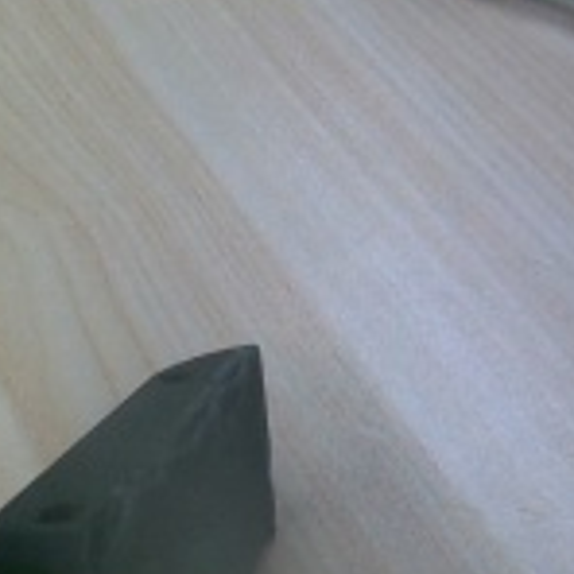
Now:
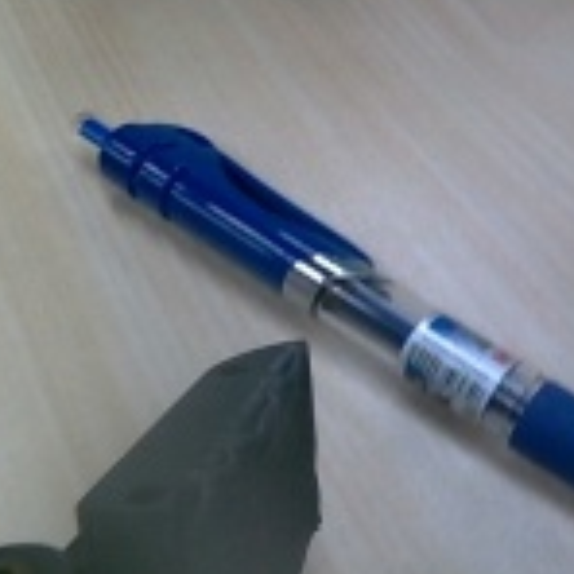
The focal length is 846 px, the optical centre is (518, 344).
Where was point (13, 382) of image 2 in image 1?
[238, 57]
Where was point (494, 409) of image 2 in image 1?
out of view
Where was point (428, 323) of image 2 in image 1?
out of view
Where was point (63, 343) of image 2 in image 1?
[276, 26]
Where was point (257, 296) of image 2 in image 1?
out of view
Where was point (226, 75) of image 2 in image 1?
out of view
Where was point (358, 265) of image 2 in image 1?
out of view
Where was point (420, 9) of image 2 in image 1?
out of view
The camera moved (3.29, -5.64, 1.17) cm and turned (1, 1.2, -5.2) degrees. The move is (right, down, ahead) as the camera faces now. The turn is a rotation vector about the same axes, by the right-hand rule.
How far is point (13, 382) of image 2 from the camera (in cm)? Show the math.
Same point in image 1: (238, 57)
Lens distortion: small
With the camera's turn undone = (238, 57) rotated by (-1, -1.2, 5.2) degrees = (247, 47)
Parallax in y = 47 - 382 = -335 px
Pixels from centre = 47 - 344 = -297 px
Depth = (focal length * move down - pixels from centre * move ahead) / parallax = (846 * (-5.64) - (-297) * 1.17) / (-335) = (-4771.44 - (-347.49)) / (-335) = -4423.95 / (-335) = 13.2 cm
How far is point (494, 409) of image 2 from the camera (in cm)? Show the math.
Same point in image 1: out of view, so can't triangulate
Estimated depth ~ 12.5 cm
